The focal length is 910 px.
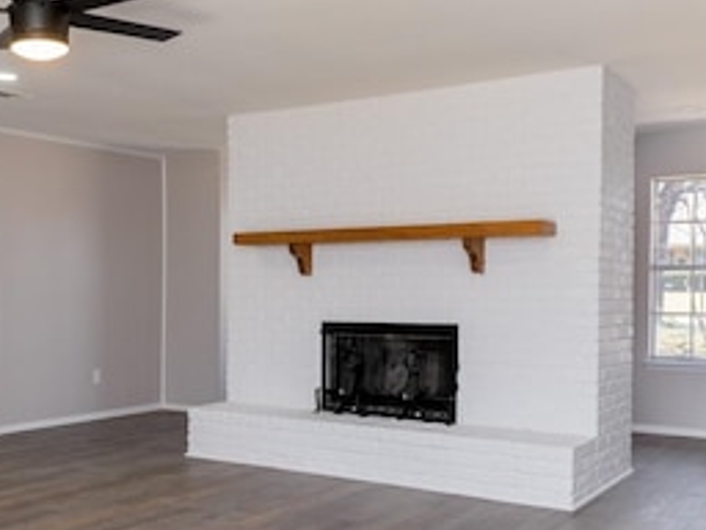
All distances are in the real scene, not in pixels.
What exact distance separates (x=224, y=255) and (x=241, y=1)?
15.8 ft

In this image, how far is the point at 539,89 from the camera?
18.3 ft

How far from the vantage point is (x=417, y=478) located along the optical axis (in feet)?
17.8

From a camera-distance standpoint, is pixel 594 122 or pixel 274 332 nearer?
pixel 594 122

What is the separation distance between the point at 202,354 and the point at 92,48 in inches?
173

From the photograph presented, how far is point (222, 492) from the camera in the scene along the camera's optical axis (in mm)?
5167

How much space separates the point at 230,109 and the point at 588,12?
9.37 feet

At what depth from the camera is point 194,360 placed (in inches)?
342

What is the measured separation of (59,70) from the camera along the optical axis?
5.28 metres

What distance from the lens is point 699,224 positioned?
7683 millimetres

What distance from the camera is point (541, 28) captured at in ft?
15.1

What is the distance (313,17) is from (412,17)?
0.46 metres

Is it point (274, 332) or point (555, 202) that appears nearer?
point (555, 202)

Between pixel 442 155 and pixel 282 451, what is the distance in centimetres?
217

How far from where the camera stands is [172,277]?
8.82 meters

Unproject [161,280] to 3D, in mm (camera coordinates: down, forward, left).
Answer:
(153, 8806, 1913)

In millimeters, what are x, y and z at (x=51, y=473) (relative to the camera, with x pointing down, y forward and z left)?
(1347, 5605, 1956)

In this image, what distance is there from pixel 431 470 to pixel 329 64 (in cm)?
243

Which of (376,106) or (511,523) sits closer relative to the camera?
(511,523)

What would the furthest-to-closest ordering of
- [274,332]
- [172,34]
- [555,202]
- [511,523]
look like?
[274,332], [555,202], [511,523], [172,34]

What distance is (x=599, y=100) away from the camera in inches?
213

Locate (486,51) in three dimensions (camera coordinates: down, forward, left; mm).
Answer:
(-1126, 4990, -686)

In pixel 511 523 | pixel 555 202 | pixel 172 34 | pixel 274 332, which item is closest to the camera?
pixel 172 34
